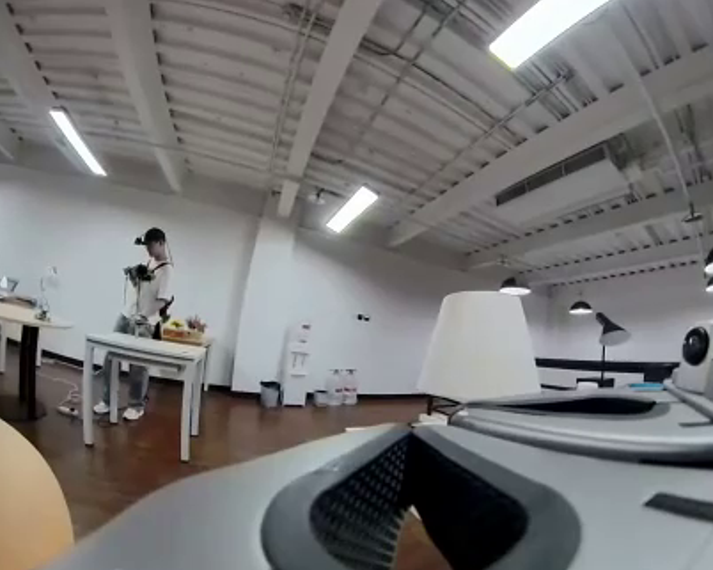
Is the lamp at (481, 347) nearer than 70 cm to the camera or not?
Yes.
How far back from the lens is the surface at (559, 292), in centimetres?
475.3 cm.
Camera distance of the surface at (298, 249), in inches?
153.5 in.
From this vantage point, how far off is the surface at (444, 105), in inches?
73.9 in.
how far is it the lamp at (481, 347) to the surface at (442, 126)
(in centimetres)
240.0 cm.
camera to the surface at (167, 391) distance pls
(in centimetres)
284.9 cm.
